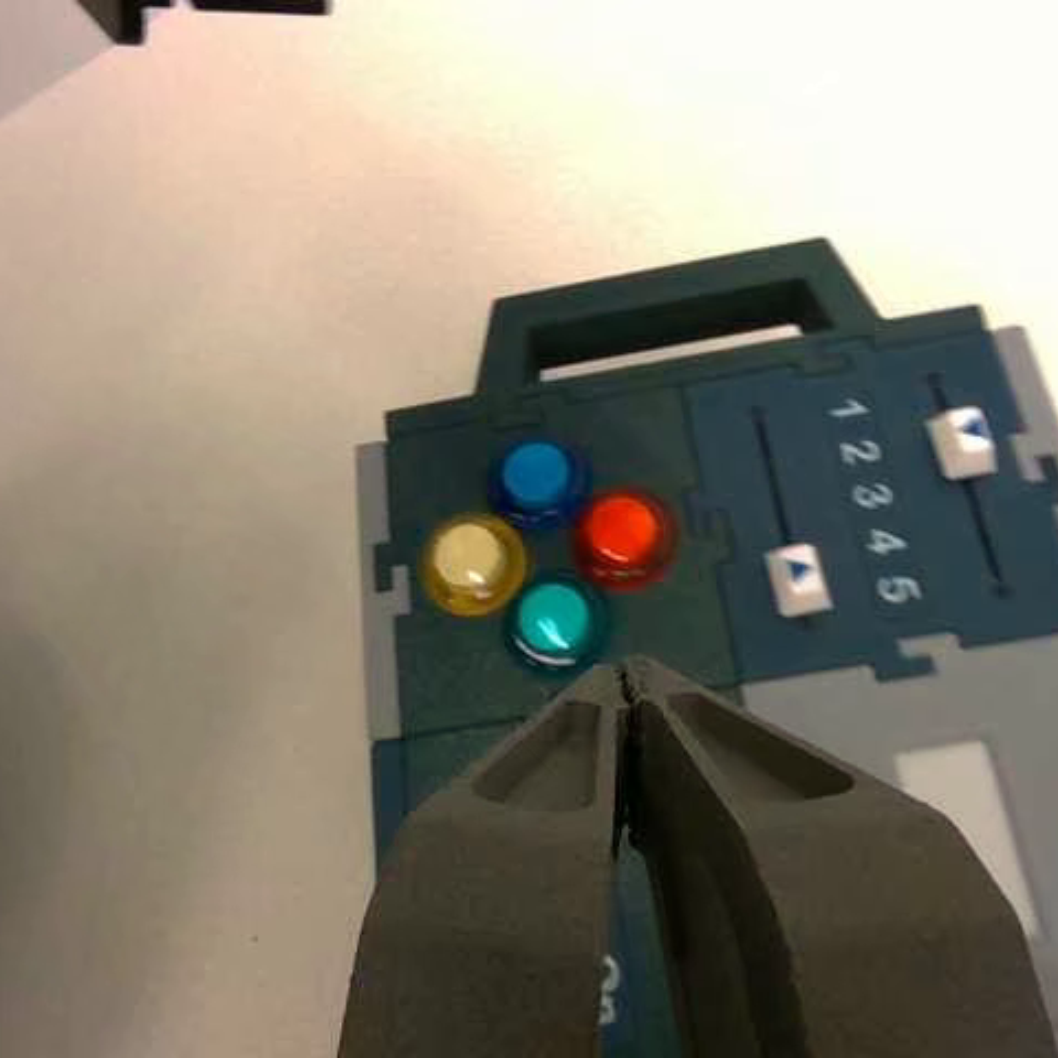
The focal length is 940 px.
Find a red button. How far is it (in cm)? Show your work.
Pixel: (624, 527)
Endpoints: (574, 538), (673, 538)
Size in the image = 673 - 574 = 99 px
True size ≈ 2.9 cm
Distance = focal length * true size / size in the image = 940 * 2.9 / 99 = 27.5 cm
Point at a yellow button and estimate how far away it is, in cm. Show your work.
Pixel: (474, 563)
Endpoints: (436, 601), (511, 526)
Size in the image = sqrt((511 - 436)^2 + (601 - 526)^2) = 106 px
True size ≈ 3.2 cm
Distance = focal length * true size / size in the image = 940 * 3.2 / 106 = 28.4 cm
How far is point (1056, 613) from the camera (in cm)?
25.9
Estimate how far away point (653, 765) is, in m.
0.115
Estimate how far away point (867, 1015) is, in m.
0.069
